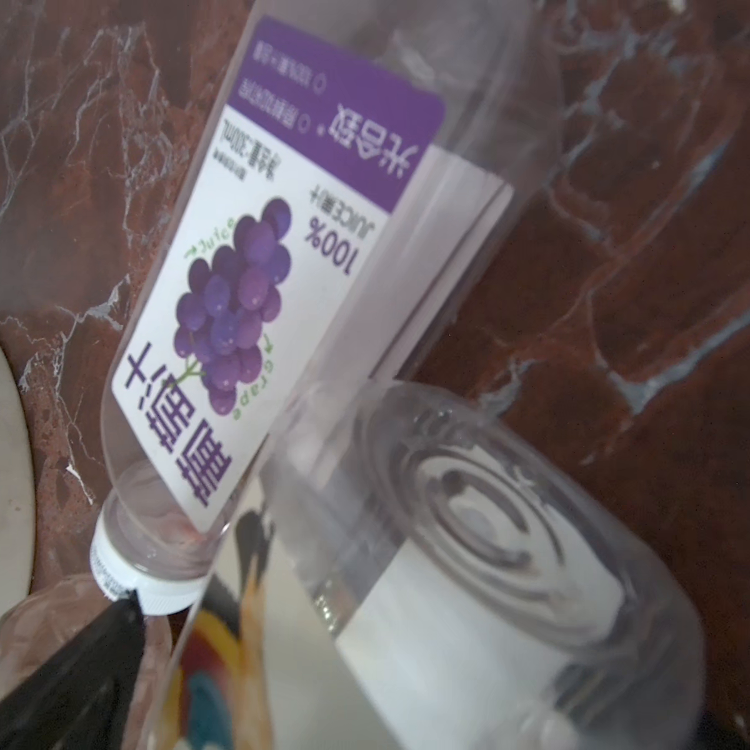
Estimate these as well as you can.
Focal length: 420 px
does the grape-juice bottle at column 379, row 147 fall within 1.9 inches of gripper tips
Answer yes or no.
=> no
